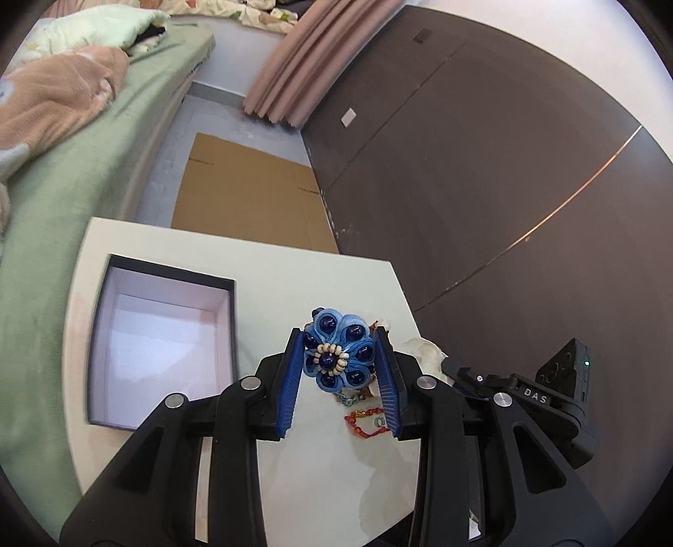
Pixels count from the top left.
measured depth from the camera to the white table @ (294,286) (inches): 12
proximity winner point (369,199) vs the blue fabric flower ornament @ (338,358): blue fabric flower ornament @ (338,358)
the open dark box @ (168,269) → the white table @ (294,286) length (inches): 6
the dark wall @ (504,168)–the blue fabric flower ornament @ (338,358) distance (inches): 30
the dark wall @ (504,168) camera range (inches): 23
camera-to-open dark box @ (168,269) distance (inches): 6
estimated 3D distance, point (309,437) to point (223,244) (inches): 9
